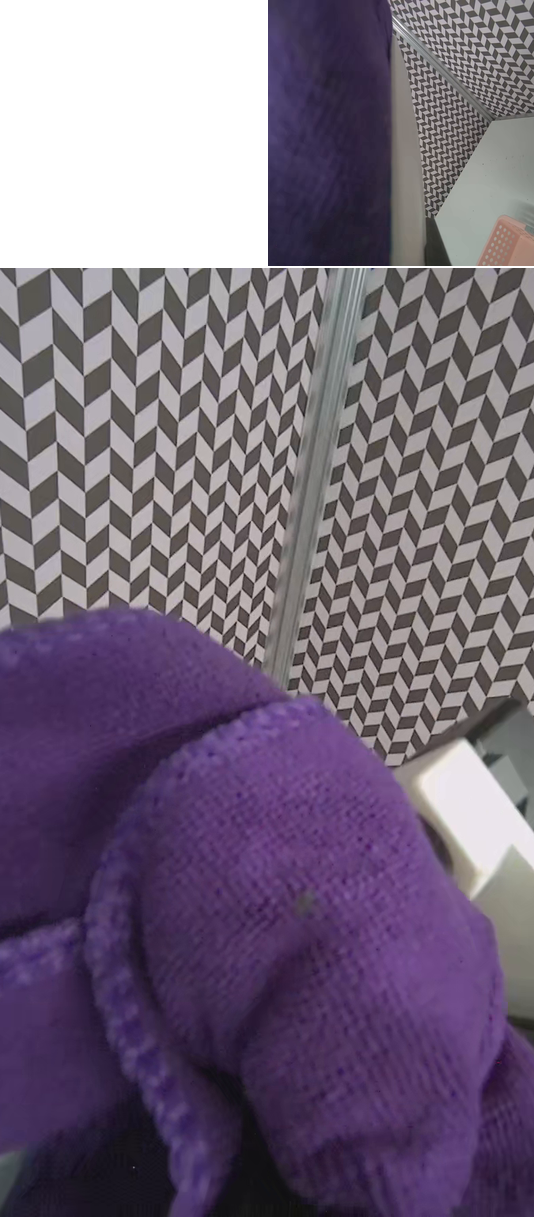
how far away is point x=473, y=37 from the camera in this shot
Measure in inches.

Relative to the camera, point x=473, y=37 sits at a depth of 18.8 inches.

Say which is more distant from the camera: the pink perforated tray at x=530, y=249 or point x=469, y=32.

For the pink perforated tray at x=530, y=249 versus point x=469, y=32, the deeper object is point x=469, y=32.

Camera-to-point x=454, y=50 range, in inches?

Measured from the camera, point x=454, y=50 is 22.5 inches away.

Camera distance of point x=511, y=205, in inches?

From the viewpoint of this photo, point x=511, y=205 is 16.4 inches away.

